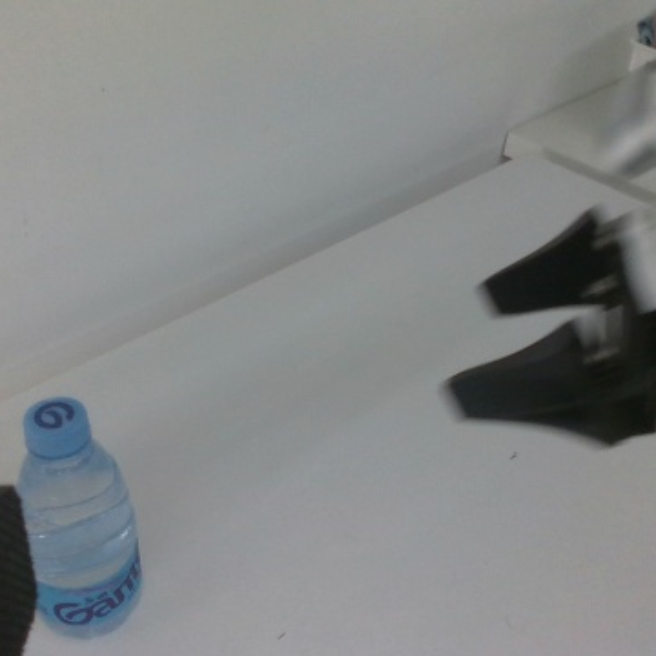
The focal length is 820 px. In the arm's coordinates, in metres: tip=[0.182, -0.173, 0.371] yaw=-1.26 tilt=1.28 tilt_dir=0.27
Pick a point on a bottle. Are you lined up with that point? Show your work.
Bottle: at (73, 492)
Spot straight below the gripper: below the image
Gap right in the image ≈ -0.108 m
Gap up in the image ≈ 0.210 m
Image right, in the arm's axes = (cos(yaw), sin(yaw)) = (cos(-1.26), sin(-1.26)) = (0.306, -0.952)
Image up, in the arm's axes = (-sin(yaw), cos(yaw)) = (0.952, 0.306)
Move = gap right · image right + gap up · image up = -0.108 · (0.306, -0.952) + 0.210 · (0.952, 0.306) = (0.167, 0.167) m
Target = tip + move = (0.182, -0.173) + (0.167, 0.167) = (0.349, -0.006) m
Length of the move = √(0.167² + 0.167²) = 0.236 m
Lined up (within 0.02 m)? 0.236 ≥ 0.02, so no
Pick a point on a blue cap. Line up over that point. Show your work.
Blue cap: at (57, 430)
Spot straight below the gripper: below the image
Gap right in the image ≈ -0.113 m
Gap up in the image ≈ 0.217 m
Image right, in the arm's axes = (cos(yaw), sin(yaw)) = (cos(-1.26), sin(-1.26)) = (0.306, -0.952)
Image up, in the arm's axes = (-sin(yaw), cos(yaw)) = (0.952, 0.306)
Move = gap right · image right + gap up · image up = -0.113 · (0.306, -0.952) + 0.217 · (0.952, 0.306) = (0.172, 0.174) m
Target = tip + move = (0.182, -0.173) + (0.172, 0.174) = (0.354, 0.001) m
Length of the move = √(0.172² + 0.174²) = 0.245 m
Lined up already (within 0.02 m)? 0.245 ≥ 0.02, so no
